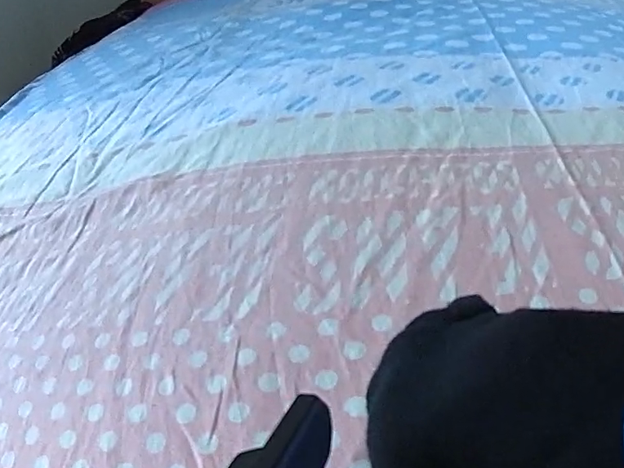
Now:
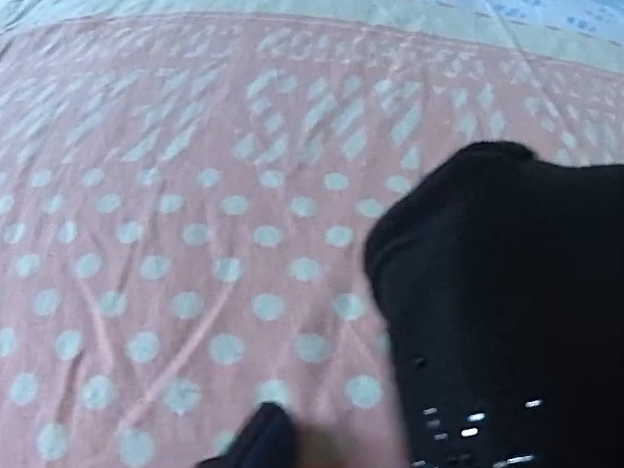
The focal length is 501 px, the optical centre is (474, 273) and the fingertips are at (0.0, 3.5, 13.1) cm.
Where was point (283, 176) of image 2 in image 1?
[337, 323]
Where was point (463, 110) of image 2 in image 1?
[497, 228]
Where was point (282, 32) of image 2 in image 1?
[330, 174]
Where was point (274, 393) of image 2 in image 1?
out of view
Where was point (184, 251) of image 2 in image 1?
[261, 397]
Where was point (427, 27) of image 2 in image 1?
[465, 140]
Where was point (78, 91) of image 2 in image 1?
[160, 254]
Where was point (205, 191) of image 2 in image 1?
[274, 343]
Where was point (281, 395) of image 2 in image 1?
out of view
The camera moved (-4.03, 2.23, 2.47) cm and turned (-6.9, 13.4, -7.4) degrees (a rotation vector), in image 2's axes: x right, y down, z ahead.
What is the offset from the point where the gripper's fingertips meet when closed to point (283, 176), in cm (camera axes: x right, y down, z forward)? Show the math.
Match in image 1: (337, 323)
Lens distortion: too large to triangulate
Estimated depth ≈ 17.5 cm
Right of the camera ≈ -7.1 cm
Down from the camera ≈ -3.6 cm
From the fingertips = (right, down, depth) − fingertips = (-7.1, -3.6, 17.5) − (0.0, 3.5, 13.1) = (-7.1, -7.1, 4.4) cm
Would closing now pinch that exact spot? no
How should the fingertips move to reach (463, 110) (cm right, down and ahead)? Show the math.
Match in image 1: (497, 228)
Lens distortion: small
Without the rotation = (497, 228) rotated by (6.9, -13.4, 7.4) degrees = (388, 161)
Shift in x = 388 − 463 = -75 px
Pixels from centre = 388 − 474 = -86 px
Depth = (focal length × move right − pixels from centre × move ahead) / shift = (501 × (-4.03) − (-86) × 2.47) / (-75) = (-2019.03 − (-212.42)) / (-75) = -1806.61 / (-75) = 24.1 cm
Right of the camera ≈ -0.5 cm
Down from the camera ≈ -8.1 cm
From the fingertips = (right, down, depth) − fingertips = (-0.5, -8.1, 24.1) − (0.0, 3.5, 13.1) = (-0.5, -11.6, 11.0) cm
Would closing now pinch that exact spot? no
